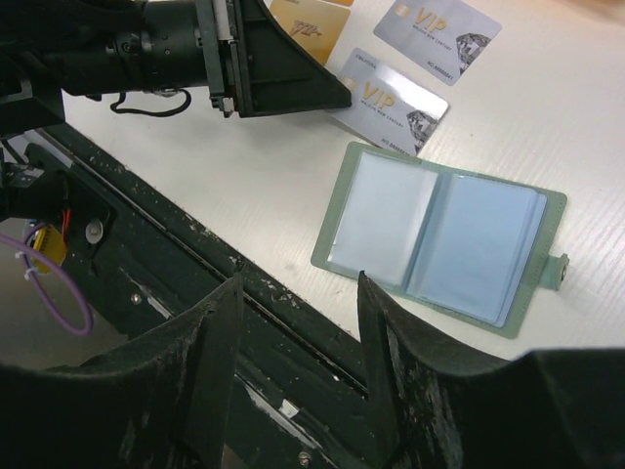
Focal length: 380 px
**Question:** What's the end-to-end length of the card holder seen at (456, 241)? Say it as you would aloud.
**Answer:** sixteen centimetres

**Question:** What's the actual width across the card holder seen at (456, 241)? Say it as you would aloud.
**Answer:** ten centimetres

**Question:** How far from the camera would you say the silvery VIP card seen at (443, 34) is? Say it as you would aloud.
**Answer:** twenty-nine centimetres

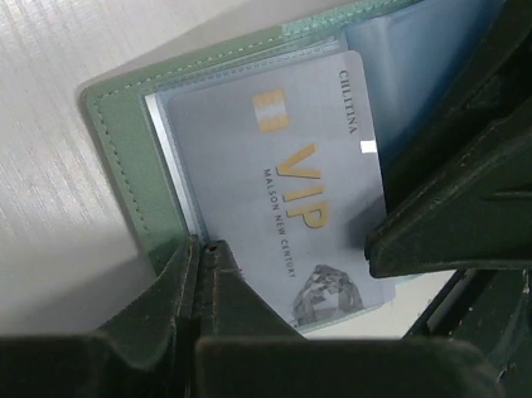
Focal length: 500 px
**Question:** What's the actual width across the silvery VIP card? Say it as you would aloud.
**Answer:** five centimetres

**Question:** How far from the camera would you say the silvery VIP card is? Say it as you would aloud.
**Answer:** fourteen centimetres

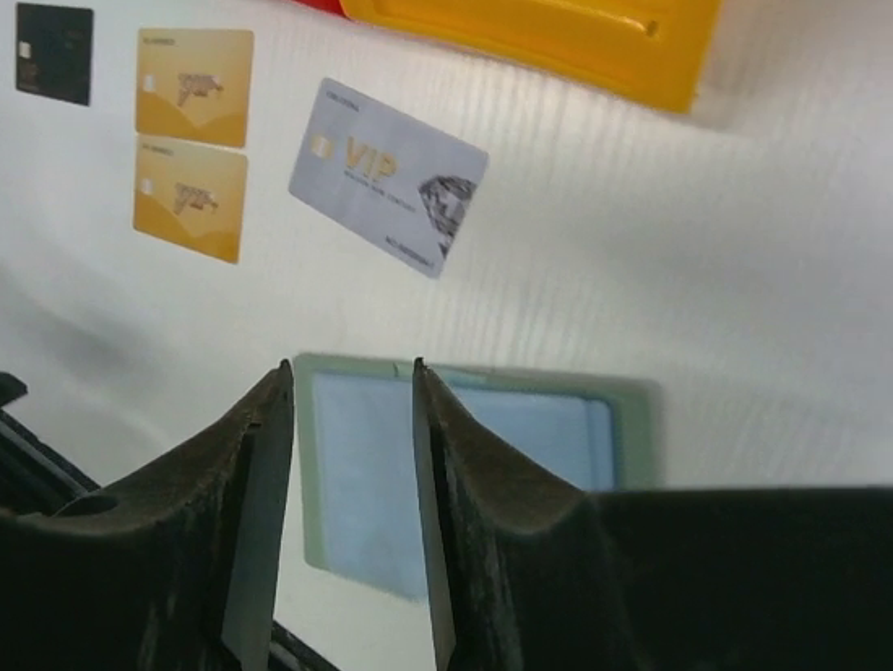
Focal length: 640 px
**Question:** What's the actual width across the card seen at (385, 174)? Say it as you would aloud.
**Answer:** five centimetres

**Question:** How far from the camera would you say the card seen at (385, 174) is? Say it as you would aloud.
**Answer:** twenty-six centimetres

